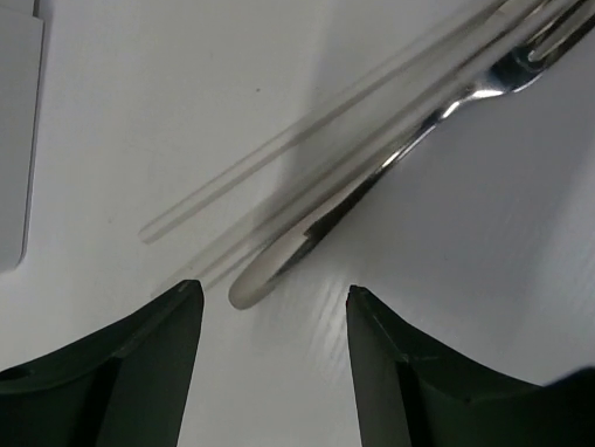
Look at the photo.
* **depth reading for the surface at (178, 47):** 19.3 centimetres
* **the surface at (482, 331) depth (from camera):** 18.0 centimetres
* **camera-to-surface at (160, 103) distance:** 20.0 centimetres
